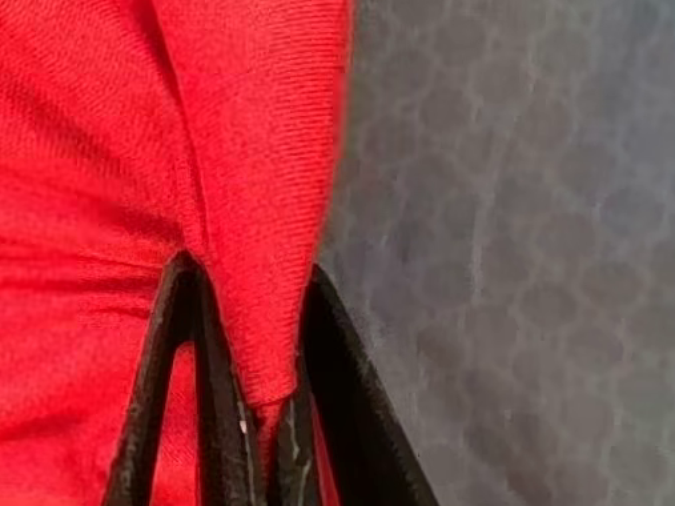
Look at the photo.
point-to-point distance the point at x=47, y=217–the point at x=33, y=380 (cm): 3
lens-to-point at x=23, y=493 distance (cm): 14
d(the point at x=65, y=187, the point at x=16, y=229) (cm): 1
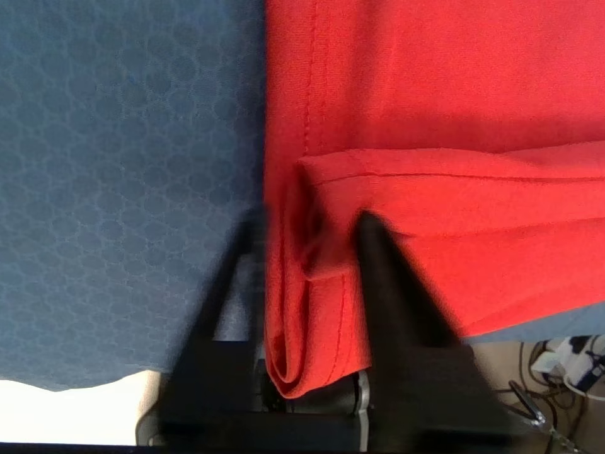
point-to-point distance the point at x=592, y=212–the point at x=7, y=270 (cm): 22
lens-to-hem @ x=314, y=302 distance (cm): 14
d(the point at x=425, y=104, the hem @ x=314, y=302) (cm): 8
